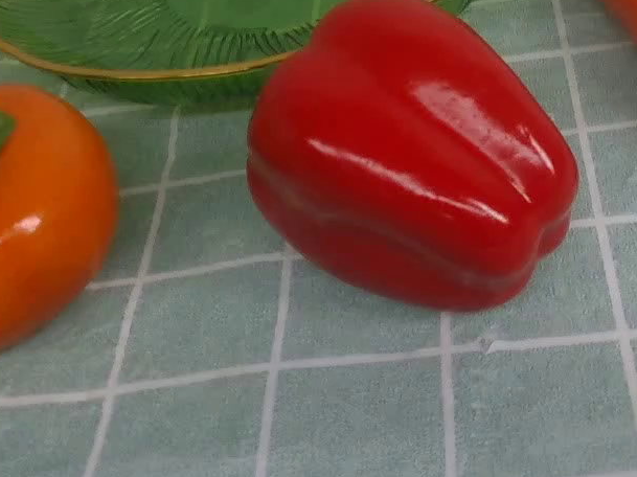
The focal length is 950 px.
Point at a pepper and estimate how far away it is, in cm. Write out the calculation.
Pixel: (415, 176)
Edge pixels: (292, 55), (532, 275)
Apparent size = sqrt((532 - 292)^2 + (275 - 55)^2) = 326 px
Physical size: about 8.6 cm
Distance = focal length * physical size / apparent size = 950 * 8.6 / 326 = 25.1 cm
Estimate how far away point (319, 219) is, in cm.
25.3
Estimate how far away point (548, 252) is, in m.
0.263
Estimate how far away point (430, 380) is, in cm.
25.4
